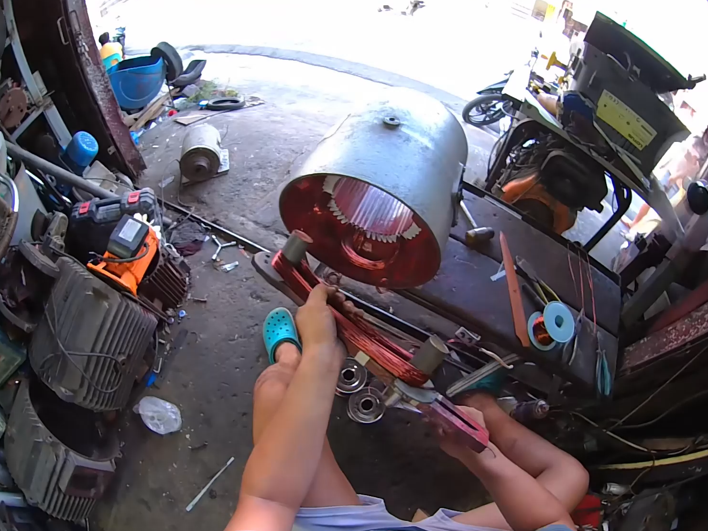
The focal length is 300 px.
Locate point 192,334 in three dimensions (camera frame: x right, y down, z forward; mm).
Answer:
(-579, 242, 916)

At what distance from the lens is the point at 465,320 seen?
2.099 feet

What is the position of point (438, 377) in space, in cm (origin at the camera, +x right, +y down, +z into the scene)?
(29.1, 38.0, 92.6)

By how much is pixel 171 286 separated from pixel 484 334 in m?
0.999

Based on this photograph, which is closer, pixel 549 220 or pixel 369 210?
pixel 369 210

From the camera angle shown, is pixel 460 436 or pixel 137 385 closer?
pixel 460 436

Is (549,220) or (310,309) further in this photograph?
(549,220)

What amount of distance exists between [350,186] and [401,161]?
214mm

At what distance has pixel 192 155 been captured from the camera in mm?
1167

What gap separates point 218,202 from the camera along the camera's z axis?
1250 mm

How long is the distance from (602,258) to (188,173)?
7.122ft

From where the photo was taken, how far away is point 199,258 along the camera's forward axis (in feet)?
3.497

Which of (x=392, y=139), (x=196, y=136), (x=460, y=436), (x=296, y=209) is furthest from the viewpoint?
(x=196, y=136)

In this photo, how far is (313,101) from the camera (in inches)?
87.47

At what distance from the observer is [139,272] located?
28.80 inches

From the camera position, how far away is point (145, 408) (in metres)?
0.724

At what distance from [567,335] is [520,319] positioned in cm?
13.0

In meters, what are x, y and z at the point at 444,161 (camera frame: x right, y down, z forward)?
(0.154, -0.180, 0.467)

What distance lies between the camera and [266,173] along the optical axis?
1373mm

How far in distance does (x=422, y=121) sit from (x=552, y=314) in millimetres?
497

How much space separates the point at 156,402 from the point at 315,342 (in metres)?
0.784

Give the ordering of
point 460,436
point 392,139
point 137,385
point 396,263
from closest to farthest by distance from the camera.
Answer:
point 460,436 → point 392,139 → point 396,263 → point 137,385

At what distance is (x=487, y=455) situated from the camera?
39.1cm
